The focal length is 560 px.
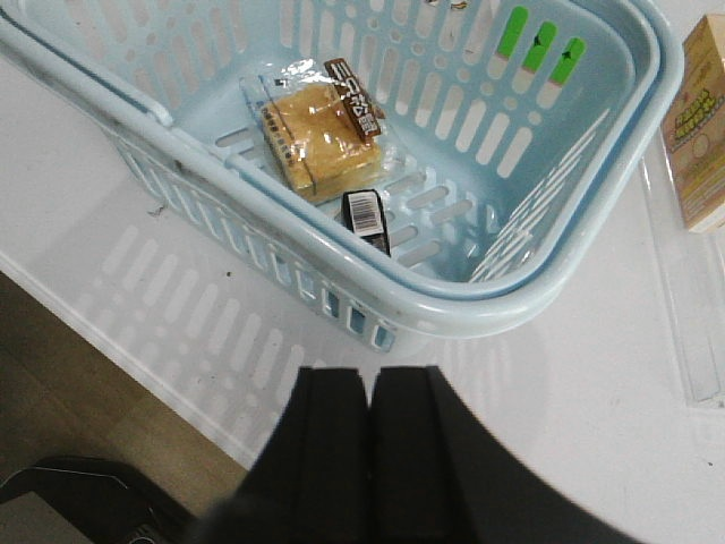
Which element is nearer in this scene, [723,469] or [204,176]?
[204,176]

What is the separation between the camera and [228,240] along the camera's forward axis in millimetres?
386

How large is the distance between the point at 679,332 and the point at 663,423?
2.85 inches

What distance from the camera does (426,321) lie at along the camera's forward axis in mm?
213

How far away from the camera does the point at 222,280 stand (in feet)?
1.33

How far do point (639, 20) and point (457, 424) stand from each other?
0.937ft

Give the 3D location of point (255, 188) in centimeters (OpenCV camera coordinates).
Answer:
(-4.3, -2.9, 23.0)

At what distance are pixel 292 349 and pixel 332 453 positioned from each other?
30.9cm

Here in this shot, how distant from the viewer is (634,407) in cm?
39.3

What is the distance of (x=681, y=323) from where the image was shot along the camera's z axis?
42.5 cm

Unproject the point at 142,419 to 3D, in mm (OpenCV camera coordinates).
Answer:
(-427, 317, 1106)

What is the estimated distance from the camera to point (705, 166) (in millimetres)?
434

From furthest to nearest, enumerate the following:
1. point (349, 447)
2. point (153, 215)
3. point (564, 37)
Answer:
point (153, 215)
point (564, 37)
point (349, 447)

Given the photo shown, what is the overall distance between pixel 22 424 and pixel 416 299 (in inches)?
44.90

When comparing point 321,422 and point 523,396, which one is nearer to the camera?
point 321,422

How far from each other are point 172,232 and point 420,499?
374mm

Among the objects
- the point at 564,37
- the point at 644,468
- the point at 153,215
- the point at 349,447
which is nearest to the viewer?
the point at 349,447

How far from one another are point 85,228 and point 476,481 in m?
0.41

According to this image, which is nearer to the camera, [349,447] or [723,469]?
[349,447]

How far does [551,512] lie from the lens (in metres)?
0.07

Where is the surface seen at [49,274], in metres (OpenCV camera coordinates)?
(-0.218, 0.011, 0.396)

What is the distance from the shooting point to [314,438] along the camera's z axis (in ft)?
0.29

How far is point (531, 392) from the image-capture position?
39.1 cm
